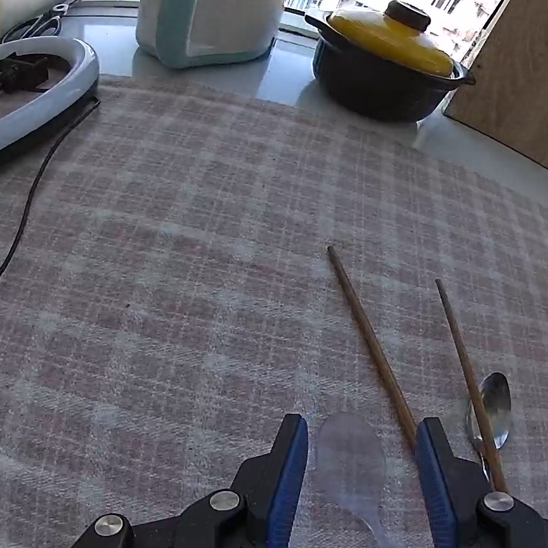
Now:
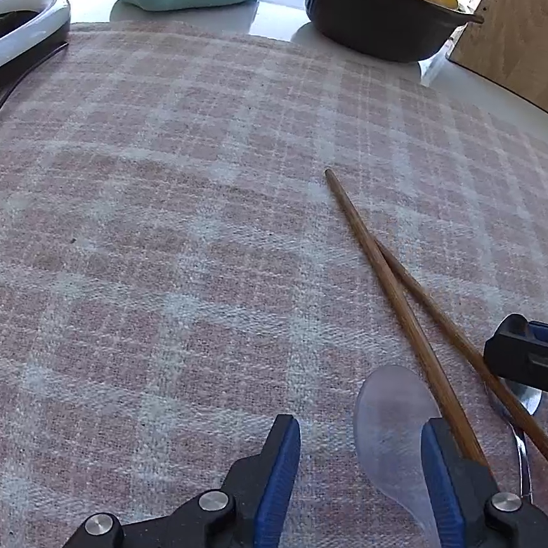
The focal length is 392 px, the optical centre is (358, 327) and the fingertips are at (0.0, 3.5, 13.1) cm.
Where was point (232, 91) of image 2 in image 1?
[248, 166]
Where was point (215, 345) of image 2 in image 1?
[241, 392]
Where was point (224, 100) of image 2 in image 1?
[242, 176]
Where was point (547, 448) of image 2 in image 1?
[497, 473]
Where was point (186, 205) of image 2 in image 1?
[216, 279]
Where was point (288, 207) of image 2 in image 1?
[295, 281]
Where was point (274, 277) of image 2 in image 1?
[284, 341]
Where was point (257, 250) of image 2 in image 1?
[271, 319]
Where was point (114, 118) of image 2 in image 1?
[149, 190]
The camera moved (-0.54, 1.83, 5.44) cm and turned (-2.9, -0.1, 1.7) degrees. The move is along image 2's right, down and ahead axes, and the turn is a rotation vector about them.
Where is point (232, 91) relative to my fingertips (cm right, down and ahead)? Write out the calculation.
Match in image 1: (248, 166)
Lens distortion: too large to triangulate
Depth by eye ~ 20.4 cm
Right of the camera ~ -7.9 cm
Down from the camera ~ -14.8 cm
From the fingertips = (right, down, depth) - fingertips = (-7.9, -14.8, 20.4) - (0.0, 3.5, 13.1) = (-7.9, -18.3, 7.3) cm
Would the fingertips close on that exact spot? no
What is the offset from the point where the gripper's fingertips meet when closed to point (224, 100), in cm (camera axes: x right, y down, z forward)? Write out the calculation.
Match in image 1: (242, 176)
Lens distortion: too large to triangulate
Depth by eye ~ 19.7 cm
Right of the camera ~ -8.1 cm
Down from the camera ~ -13.7 cm
From the fingertips = (right, down, depth) - fingertips = (-8.1, -13.7, 19.7) - (0.0, 3.5, 13.1) = (-8.1, -17.2, 6.6) cm
Would the fingertips close on that exact spot? no
